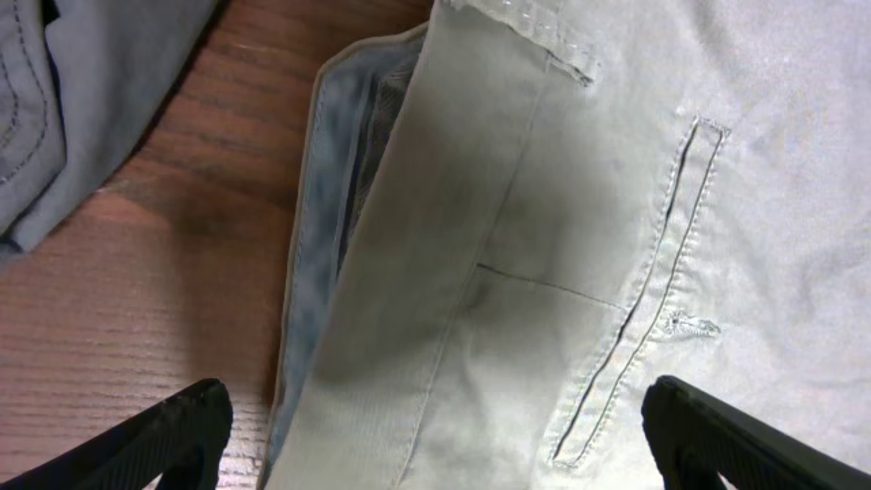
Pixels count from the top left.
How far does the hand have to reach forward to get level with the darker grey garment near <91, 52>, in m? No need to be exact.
0.06 m.
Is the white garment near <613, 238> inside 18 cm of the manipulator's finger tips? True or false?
True.
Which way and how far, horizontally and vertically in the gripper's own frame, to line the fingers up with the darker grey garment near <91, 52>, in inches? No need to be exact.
4 in left and 3 in up.
